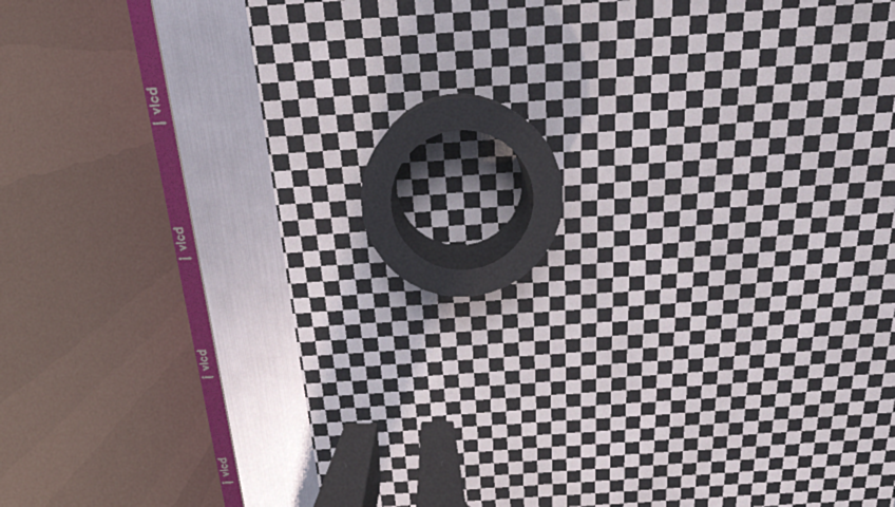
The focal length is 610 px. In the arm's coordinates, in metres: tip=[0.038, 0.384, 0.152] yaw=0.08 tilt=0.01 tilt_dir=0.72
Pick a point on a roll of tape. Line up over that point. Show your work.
Roll of tape: pixel (483, 256)
Where the gripper would land: (423, 220)
Gap right in the picture ≈ 0.035 m
Gap up in the picture ≈ -0.014 m
Picture right, in the arm's axes = (cos(yaw), sin(yaw)) = (cos(0.08), sin(0.08)) = (0.997, 0.080)
Picture up, in the arm's axes = (-sin(yaw), cos(yaw)) = (-0.080, 0.997)
Move = gap right × picture right + gap up × picture up = 0.035 × (0.997, 0.080) + (-0.014) × (-0.080, 0.997) = (0.036, -0.011) m
New position = tip + move = (0.038, 0.384) + (0.036, -0.011) = (0.074, 0.373) m
Distance to move = √(0.036² + (-0.011)²) = 0.038 m
Lined up before the move (within 0.02 m)? 0.038 ≥ 0.02, so no
